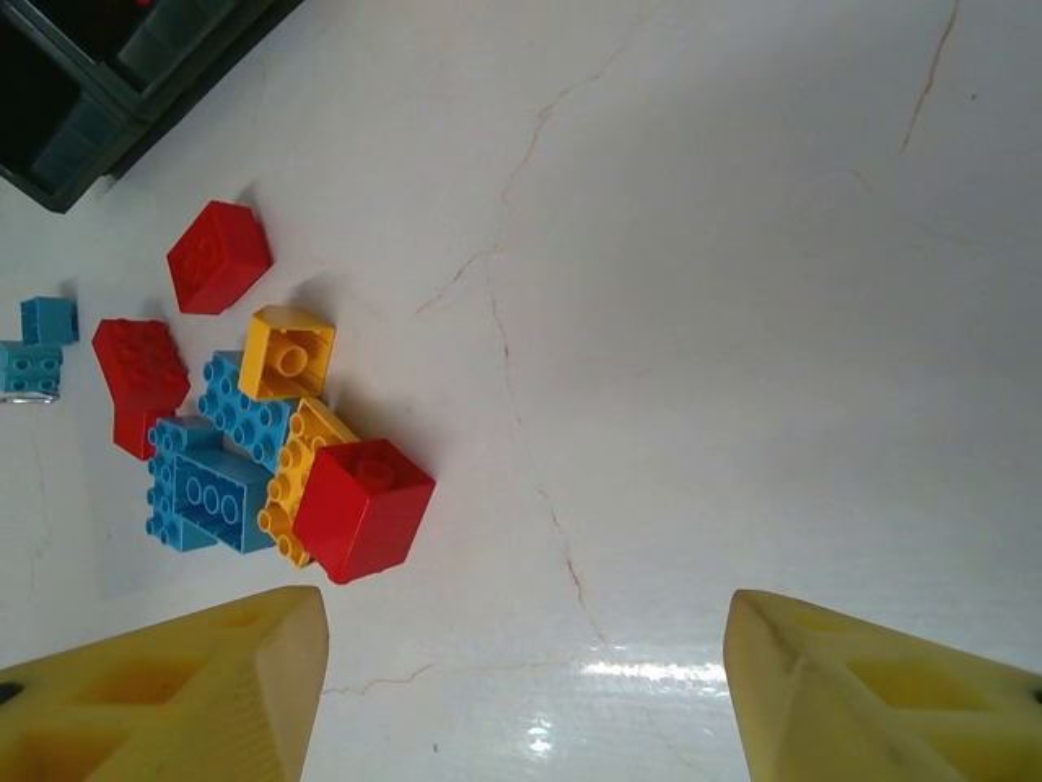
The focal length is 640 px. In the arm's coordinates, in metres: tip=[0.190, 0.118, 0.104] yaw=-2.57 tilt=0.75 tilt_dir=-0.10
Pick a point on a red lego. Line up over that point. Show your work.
Red lego: pixel (362, 510)
Spot straight below the gripper: (734, 510)
Gap right in the image: about -0.113 m
Gap up in the image: about -0.009 m
Image right, in the arm's axes = (cos(yaw), sin(yaw)) = (cos(-2.57), sin(-2.57)) = (-0.841, -0.541)
Image up, in the arm's axes = (-sin(yaw), cos(yaw)) = (0.541, -0.841)
Move = gap right * image right + gap up * image up = -0.113 * (-0.841, -0.541) + (-0.009) * (0.541, -0.841) = (0.090, 0.069) m
Goal = tip + move = (0.190, 0.118) + (0.090, 0.069) = (0.280, 0.187) m
Distance to move = sqrt(0.090^2 + 0.069^2) = 0.113 m
Lined up to begin with (within 0.02 m)? 0.113 >= 0.02, so no
